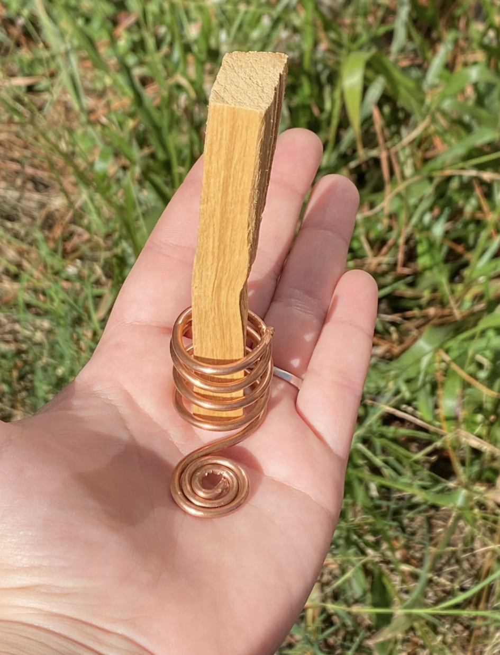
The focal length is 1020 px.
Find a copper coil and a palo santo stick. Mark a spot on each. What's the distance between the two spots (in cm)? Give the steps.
Copper coil: at (221, 403), depth ≈ 28.4 cm
Palo santo stick: at (234, 199), depth ≈ 24.8 cm
Offset across the image ≈ 5.2 cm
Depth offset = 28.4 - 24.8 = 3.6 cm
Total distance = sqrt(offset across the image^2 + depth offset^2) = sqrt(5.2^2 + 3.6^2) = 6.3 cm
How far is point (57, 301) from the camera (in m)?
0.363
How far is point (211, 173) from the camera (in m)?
0.245
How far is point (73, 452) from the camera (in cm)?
26.9
